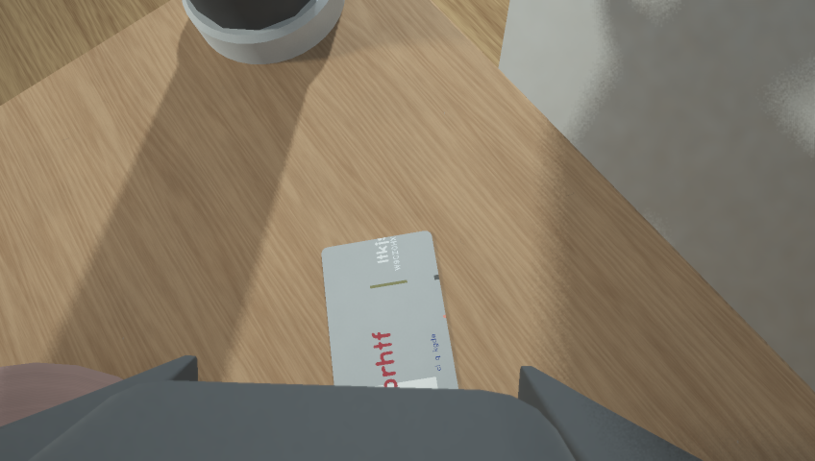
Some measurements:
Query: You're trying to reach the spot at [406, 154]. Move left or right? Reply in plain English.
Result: The lateral correction needed for the spot at [406, 154] is to the right.
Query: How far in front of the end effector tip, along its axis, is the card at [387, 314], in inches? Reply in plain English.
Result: In the gripper's forward direction, the gap from the tips to the card at [387, 314] measures 2.9 inches.
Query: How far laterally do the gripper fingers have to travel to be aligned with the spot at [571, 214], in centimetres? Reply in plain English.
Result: Centering the tool tip on the spot at [571, 214] calls for a sideways translation of 9.3 centimetres right.
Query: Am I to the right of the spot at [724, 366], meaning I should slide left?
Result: no
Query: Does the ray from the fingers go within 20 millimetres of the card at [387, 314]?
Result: yes
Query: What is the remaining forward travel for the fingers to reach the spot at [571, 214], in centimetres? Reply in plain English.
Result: The axial distance from the jaws to the spot at [571, 214] is 8.7 centimetres.
